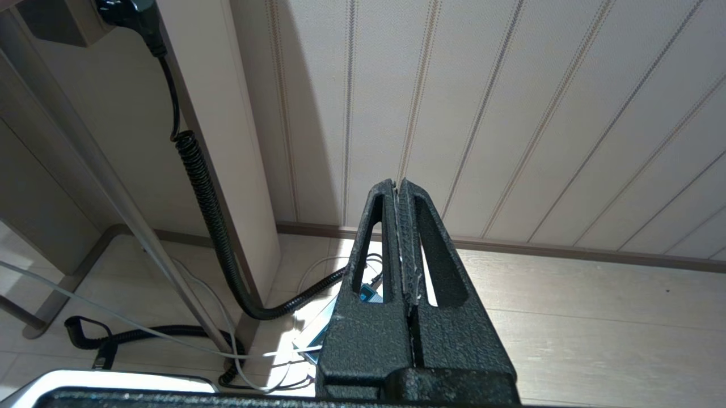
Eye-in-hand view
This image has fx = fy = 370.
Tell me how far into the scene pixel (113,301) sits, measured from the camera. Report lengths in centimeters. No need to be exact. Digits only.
88
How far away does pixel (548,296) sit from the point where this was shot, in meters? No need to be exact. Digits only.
0.90
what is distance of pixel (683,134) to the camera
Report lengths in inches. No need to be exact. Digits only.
24
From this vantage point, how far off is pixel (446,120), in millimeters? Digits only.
681
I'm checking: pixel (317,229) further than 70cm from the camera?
yes
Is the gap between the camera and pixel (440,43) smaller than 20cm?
no
